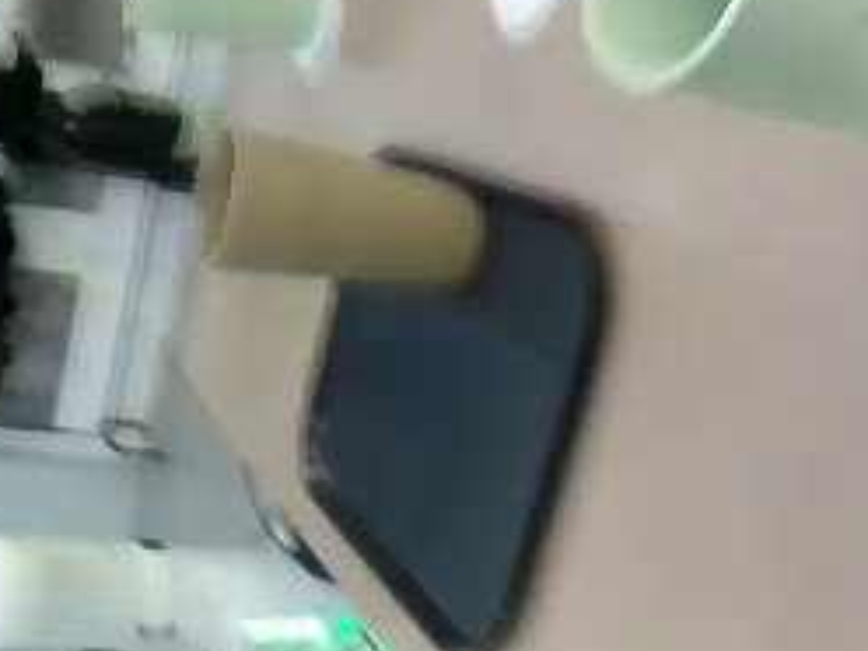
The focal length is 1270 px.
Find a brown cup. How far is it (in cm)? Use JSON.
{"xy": [288, 208], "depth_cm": 69.5}
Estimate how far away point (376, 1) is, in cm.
94.1
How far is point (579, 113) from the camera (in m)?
0.659
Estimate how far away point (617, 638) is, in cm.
59.0
